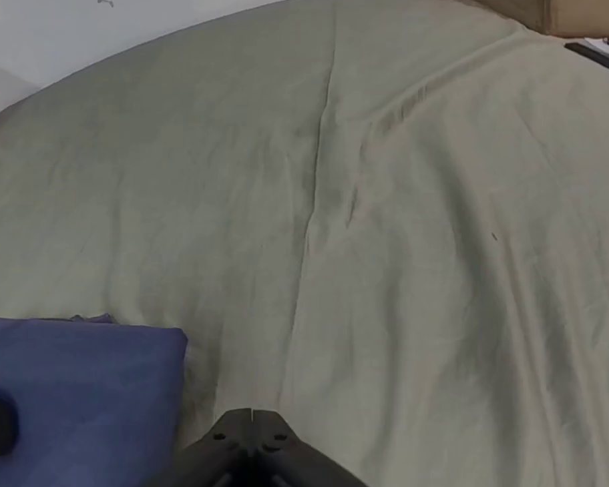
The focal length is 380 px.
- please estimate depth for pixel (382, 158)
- 327 mm.
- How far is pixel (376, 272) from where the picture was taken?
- 248 mm.
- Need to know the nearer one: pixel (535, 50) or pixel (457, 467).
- Pixel (457, 467).
